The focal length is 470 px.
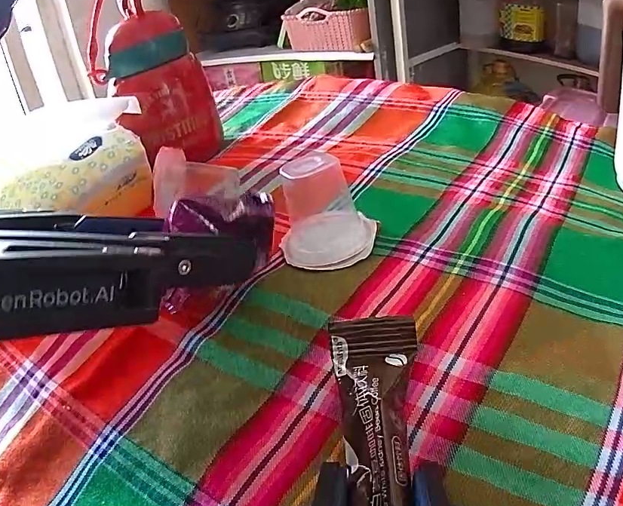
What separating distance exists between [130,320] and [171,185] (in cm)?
14.7

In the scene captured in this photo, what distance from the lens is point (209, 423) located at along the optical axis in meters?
0.15

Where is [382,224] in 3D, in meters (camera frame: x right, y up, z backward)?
(0.034, 0.014, -0.227)

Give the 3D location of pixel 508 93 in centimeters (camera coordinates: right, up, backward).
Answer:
(48.9, 44.2, -109.6)

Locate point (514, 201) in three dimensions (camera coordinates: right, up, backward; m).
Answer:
(0.103, 0.030, -0.225)

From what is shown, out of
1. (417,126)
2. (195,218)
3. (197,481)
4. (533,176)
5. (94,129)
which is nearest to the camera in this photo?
(197,481)

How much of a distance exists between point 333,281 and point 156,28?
0.24 metres

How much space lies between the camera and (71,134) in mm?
270

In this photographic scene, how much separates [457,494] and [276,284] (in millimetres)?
118

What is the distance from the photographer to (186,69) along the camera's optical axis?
1.034 feet

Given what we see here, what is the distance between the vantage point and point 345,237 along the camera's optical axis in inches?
8.29

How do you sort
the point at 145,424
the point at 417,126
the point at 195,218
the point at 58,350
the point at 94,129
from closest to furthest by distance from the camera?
the point at 145,424 → the point at 195,218 → the point at 58,350 → the point at 94,129 → the point at 417,126

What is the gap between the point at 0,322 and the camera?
83 millimetres

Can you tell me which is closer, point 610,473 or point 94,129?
point 610,473

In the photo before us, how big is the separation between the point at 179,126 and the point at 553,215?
250 mm

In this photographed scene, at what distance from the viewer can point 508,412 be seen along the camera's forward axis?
12.9cm

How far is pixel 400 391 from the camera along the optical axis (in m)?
0.12

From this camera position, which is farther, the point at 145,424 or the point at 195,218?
the point at 195,218

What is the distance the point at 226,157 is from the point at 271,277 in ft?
0.53

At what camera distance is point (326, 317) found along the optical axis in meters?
0.18

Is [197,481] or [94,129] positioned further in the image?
[94,129]

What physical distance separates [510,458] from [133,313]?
11.3 cm

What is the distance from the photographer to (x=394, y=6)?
864mm
